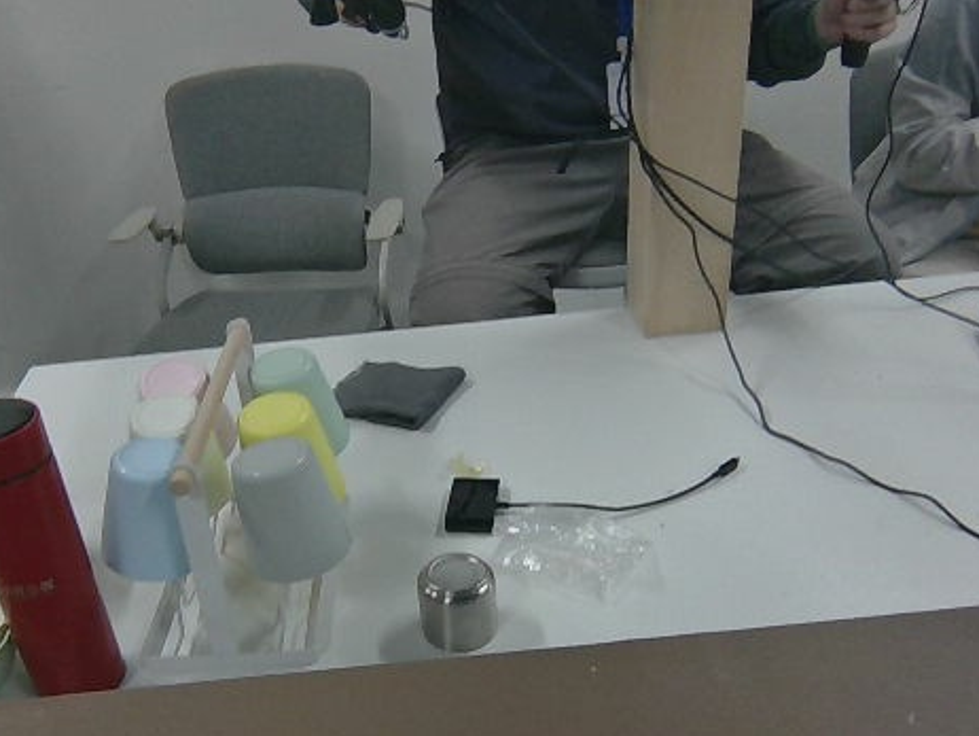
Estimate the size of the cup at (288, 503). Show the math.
True size ≈ 9.4 cm
Opposite edges: (271, 439), (309, 578)
Apparent size = sqrt((309 - 271)^2 + (578 - 439)^2) = 144 px
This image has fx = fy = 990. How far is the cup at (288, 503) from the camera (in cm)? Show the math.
Distance = focal length * true size / apparent size = 990 * 9.4 / 144 = 64.6 cm
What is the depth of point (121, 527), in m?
0.661
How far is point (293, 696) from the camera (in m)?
0.578
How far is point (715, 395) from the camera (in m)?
0.951
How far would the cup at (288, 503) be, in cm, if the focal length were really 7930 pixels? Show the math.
Distance = focal length * true size / apparent size = 7930 * 9.4 / 144 = 517.7 cm
